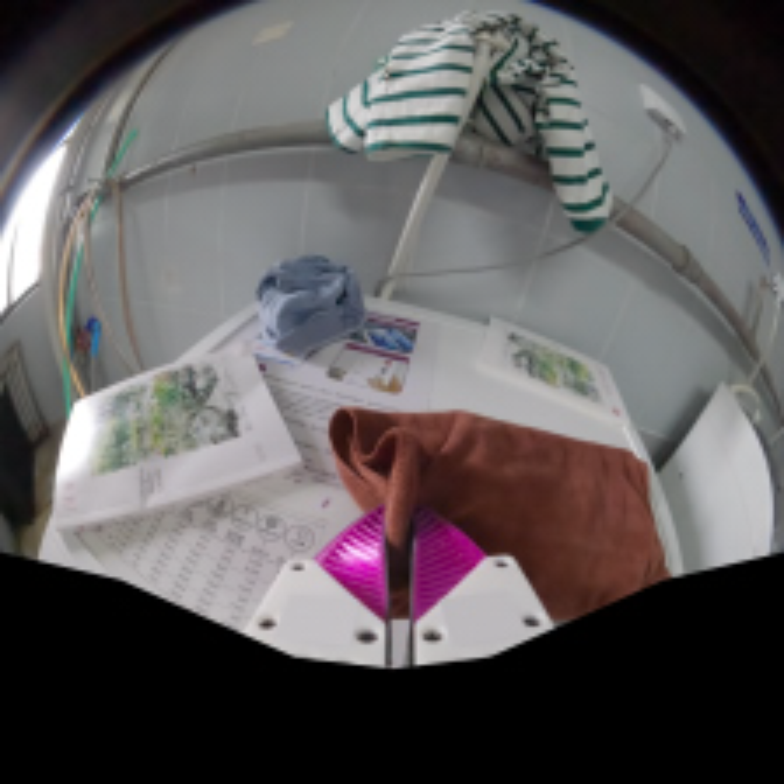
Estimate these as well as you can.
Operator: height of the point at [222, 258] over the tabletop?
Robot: about 2.3 centimetres
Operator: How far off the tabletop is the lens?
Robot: about 18.7 centimetres
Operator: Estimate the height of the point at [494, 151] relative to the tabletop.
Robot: about 27.6 centimetres
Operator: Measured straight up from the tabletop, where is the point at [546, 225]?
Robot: about 19.9 centimetres
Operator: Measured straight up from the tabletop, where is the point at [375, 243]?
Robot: about 8.9 centimetres
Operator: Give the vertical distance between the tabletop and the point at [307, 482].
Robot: about 0.0 centimetres
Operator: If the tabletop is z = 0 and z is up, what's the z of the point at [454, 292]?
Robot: about 3.6 centimetres
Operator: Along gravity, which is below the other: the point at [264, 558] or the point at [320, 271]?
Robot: the point at [264, 558]
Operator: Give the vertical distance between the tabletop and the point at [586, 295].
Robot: about 11.0 centimetres
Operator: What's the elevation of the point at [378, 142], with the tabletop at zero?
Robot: about 23.3 centimetres
